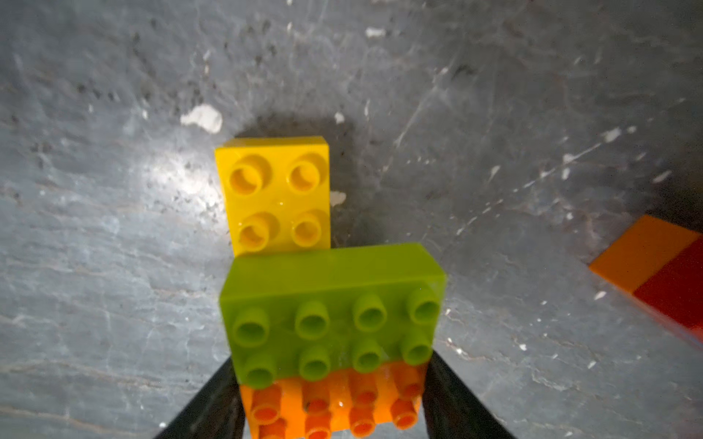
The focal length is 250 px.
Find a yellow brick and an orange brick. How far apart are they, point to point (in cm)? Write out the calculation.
Yellow brick: at (277, 194), depth ≈ 7.4 cm
Orange brick: at (334, 406), depth ≈ 8.9 cm
Offset in the image plane ≈ 7.2 cm
Depth offset = 8.9 - 7.4 = 1.5 cm
Straight-line distance = √(offset in the image plane² + depth offset²) = √(7.2² + 1.5²) = 7.4 cm
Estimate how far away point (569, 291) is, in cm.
13.1
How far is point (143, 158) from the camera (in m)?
0.085
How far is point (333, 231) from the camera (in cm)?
10.3
